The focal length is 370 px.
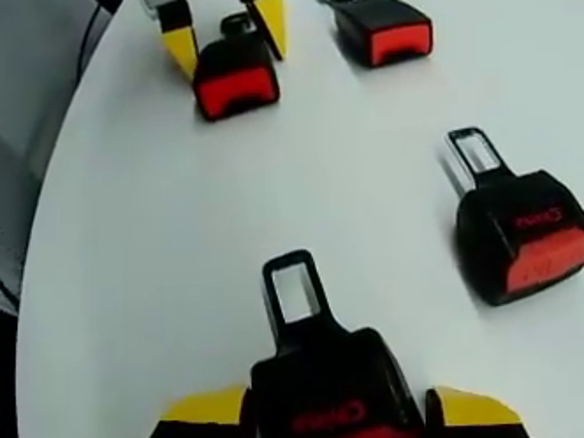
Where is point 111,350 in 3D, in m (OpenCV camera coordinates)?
(-0.088, 0.062, 0.156)

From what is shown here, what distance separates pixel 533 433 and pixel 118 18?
0.588 meters

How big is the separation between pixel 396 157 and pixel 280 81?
0.341 feet

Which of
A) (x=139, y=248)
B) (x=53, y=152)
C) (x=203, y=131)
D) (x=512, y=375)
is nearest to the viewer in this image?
(x=512, y=375)

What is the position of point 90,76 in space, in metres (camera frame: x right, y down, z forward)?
(-0.213, -0.148, 0.327)

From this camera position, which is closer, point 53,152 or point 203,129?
point 203,129

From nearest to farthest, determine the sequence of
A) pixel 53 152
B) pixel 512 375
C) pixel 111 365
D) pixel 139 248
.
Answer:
pixel 512 375 < pixel 111 365 < pixel 139 248 < pixel 53 152

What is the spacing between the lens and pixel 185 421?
0.279 ft

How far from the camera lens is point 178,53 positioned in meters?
0.235

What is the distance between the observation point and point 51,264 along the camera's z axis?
19.5cm

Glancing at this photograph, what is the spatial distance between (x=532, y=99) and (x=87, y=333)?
294 mm

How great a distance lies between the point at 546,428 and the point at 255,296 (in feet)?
0.440

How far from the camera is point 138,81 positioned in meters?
0.289

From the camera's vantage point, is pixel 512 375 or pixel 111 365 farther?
pixel 111 365

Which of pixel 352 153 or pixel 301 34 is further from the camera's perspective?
pixel 301 34

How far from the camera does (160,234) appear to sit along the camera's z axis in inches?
7.41

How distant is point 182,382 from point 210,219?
0.082 metres

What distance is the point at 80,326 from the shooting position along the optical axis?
0.167 meters

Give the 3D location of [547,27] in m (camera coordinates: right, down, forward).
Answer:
(0.224, -0.177, 0.242)

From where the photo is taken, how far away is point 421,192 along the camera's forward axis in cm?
17.1

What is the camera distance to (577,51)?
21.8 centimetres

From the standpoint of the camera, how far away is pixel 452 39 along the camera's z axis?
0.792 ft

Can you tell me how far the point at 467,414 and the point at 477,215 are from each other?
7.7cm
